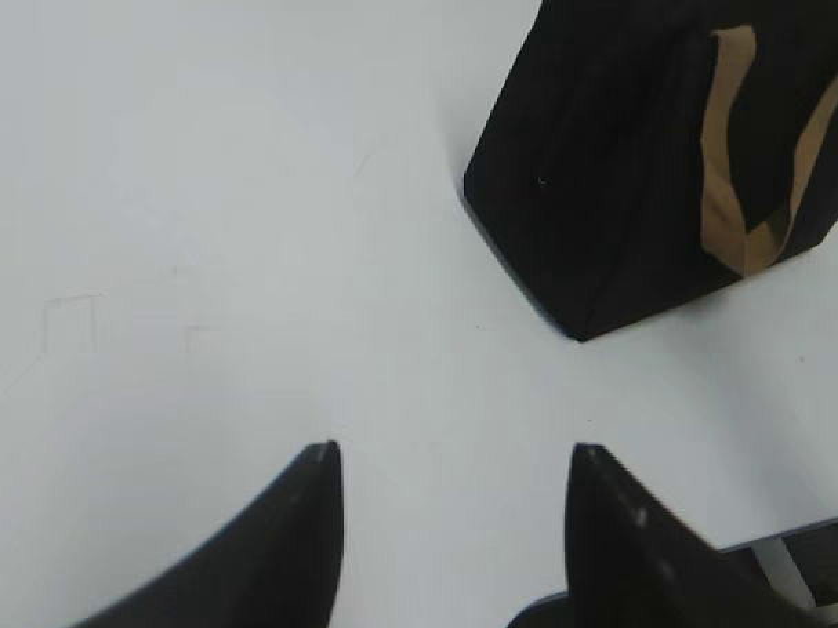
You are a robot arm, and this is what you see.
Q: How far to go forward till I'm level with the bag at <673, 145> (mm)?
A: 232 millimeters
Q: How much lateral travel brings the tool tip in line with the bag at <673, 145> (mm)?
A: 105 millimeters right
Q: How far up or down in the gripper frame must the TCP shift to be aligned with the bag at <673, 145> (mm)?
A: 33 millimeters up
